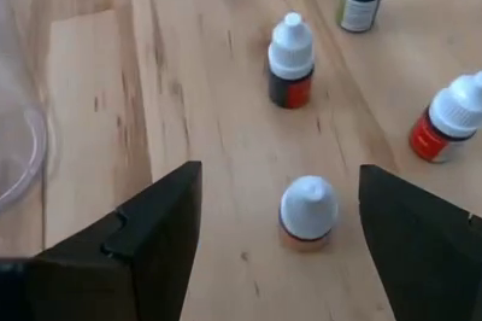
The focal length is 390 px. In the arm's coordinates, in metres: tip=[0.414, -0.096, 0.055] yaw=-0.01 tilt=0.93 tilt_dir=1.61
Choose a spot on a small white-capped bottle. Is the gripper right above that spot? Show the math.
Small white-capped bottle: pixel (309, 211)
Going straight down, the gripper lands at: (288, 192)
Gap right in the picture: about 0.005 m
Gap up in the picture: about -0.005 m
Picture right, in the arm's axes = (cos(yaw), sin(yaw)) = (cos(-0.01), sin(-0.01)) = (1.000, -0.010)
Picture up, in the arm's axes = (-sin(yaw), cos(yaw)) = (0.010, 1.000)
Move = gap right * picture right + gap up * picture up = 0.005 * (1.000, -0.010) + (-0.005) * (0.010, 1.000) = (0.005, -0.005) m
New position = tip + move = (0.414, -0.096) + (0.005, -0.005) = (0.419, -0.101) m
Length of the move = sqrt(0.005^2 + (-0.005)^2) = 0.007 m
Lined up (within 0.02 m)? 0.007 < 0.02, so yes
